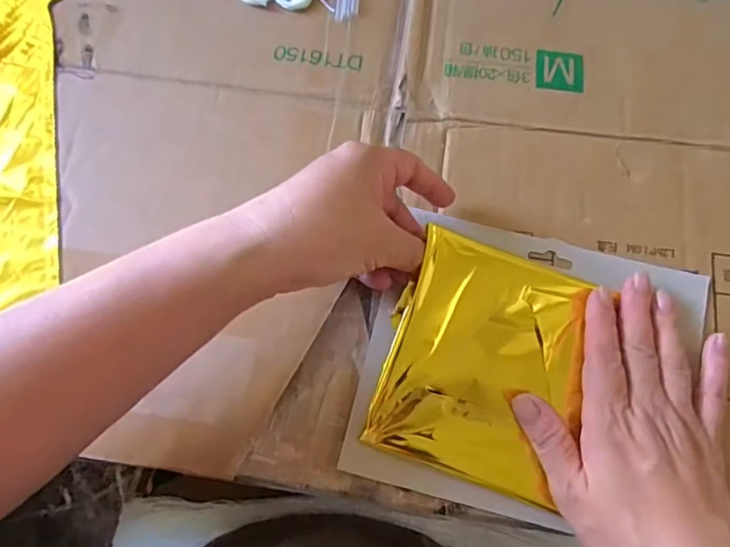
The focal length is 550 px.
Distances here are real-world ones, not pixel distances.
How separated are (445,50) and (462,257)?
0.552ft

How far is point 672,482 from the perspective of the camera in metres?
0.263

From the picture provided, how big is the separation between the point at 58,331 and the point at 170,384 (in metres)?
0.109

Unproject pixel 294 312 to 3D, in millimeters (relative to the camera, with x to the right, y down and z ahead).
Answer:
(-42, 23, 334)

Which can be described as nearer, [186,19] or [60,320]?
[60,320]

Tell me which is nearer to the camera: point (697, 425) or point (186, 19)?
point (697, 425)

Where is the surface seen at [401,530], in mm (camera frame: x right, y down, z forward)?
(29, 202, 436)

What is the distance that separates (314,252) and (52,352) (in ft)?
0.375

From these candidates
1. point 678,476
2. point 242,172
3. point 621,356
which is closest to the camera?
point 678,476

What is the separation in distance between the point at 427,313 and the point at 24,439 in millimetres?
200

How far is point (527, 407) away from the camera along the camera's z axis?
297mm

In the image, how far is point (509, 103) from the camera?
1.219ft

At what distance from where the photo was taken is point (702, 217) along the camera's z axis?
13.60 inches

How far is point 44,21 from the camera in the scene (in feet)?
1.329

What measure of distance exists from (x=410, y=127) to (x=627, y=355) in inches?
7.78

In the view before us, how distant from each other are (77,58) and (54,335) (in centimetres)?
25.9

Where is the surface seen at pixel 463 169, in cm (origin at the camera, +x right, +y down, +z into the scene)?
(6.6, -7.0, 35.9)

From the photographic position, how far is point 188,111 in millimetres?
378

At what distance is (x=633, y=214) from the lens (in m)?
0.347

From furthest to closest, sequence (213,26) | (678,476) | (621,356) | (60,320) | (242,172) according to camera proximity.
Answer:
(213,26) > (242,172) > (621,356) > (678,476) > (60,320)

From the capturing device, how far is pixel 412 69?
0.384 m

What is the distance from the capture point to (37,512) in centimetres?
80.2

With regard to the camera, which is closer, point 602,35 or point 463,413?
point 463,413
